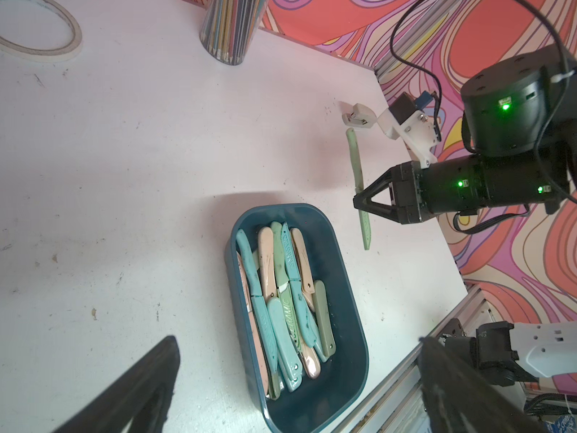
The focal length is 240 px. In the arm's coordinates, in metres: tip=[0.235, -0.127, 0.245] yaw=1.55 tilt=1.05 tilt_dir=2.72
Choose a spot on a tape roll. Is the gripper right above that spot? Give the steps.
Tape roll: at (48, 56)
Where the gripper would land: (180, 344)
Offset right in the image ≈ -0.200 m
Offset up in the image ≈ 0.281 m
Image right, in the arm's axes = (cos(yaw), sin(yaw)) = (cos(1.55), sin(1.55)) = (0.021, 1.000)
Image up, in the arm's axes = (-sin(yaw), cos(yaw)) = (-1.000, 0.021)
Move = offset right · image right + offset up · image up = -0.200 · (0.021, 1.000) + 0.281 · (-1.000, 0.021) = (-0.285, -0.194) m
Target = tip + move = (0.235, -0.127) + (-0.285, -0.194) = (-0.050, -0.321) m
Distance to move = √((-0.285)² + (-0.194)²) = 0.345 m
Lined up (within 0.02 m)? 0.345 ≥ 0.02, so no
